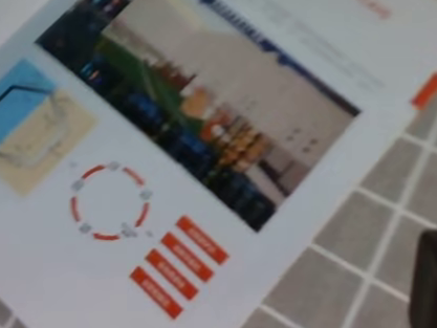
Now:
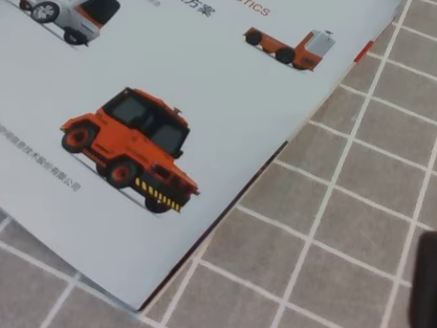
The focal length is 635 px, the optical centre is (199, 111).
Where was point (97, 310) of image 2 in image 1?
out of view
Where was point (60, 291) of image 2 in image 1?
out of view
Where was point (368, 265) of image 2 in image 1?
out of view
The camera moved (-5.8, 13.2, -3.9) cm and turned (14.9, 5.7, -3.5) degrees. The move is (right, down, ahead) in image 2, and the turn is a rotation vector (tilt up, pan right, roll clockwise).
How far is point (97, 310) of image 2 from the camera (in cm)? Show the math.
Same point in image 1: out of view, so can't triangulate
Estimated depth ≈ 28.3 cm
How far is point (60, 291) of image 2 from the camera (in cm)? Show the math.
Same point in image 1: out of view, so can't triangulate
Estimated depth ≈ 28.5 cm
